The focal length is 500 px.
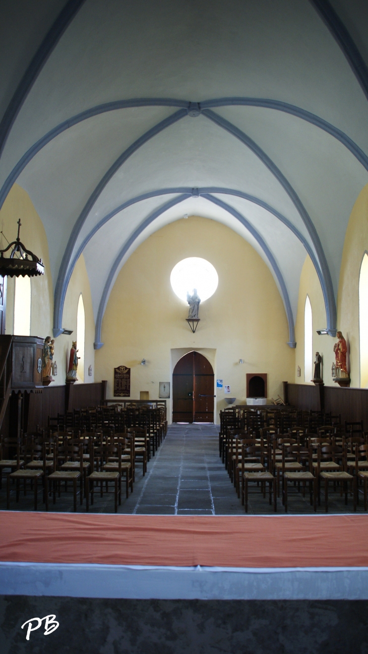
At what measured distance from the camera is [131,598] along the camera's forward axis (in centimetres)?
258

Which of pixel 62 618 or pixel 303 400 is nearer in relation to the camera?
pixel 62 618

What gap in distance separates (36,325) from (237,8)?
9.42m

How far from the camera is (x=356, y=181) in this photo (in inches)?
512

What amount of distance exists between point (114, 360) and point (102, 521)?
62.5ft

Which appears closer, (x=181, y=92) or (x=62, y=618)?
(x=62, y=618)

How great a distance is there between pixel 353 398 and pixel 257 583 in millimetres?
12454

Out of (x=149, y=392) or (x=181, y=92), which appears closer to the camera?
(x=181, y=92)

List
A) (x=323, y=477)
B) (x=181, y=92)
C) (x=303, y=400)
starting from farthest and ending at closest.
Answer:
(x=303, y=400)
(x=181, y=92)
(x=323, y=477)

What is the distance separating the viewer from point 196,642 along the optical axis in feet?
8.57

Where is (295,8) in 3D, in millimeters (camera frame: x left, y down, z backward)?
(-1972, -5631, -8844)

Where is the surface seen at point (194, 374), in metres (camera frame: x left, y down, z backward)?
(-0.50, 2.16, -22.94)

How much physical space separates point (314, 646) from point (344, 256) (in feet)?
45.3

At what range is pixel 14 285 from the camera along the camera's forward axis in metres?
12.5

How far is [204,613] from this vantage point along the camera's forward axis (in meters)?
2.60

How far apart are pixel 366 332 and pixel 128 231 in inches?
430

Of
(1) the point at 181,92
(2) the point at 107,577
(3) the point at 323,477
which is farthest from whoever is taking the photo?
(1) the point at 181,92

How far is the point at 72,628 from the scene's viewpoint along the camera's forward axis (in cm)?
264

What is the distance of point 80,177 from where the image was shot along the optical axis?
14.7 m

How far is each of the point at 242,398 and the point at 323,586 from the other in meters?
19.6

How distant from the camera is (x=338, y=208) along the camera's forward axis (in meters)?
14.5

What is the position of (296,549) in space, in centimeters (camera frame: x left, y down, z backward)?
(-65, 130, -292)

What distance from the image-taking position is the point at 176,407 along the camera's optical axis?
22.9 meters
